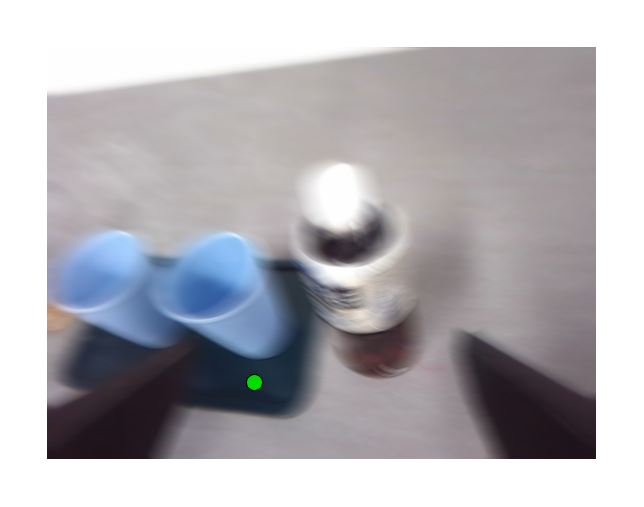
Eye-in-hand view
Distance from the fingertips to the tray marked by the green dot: 10 inches.
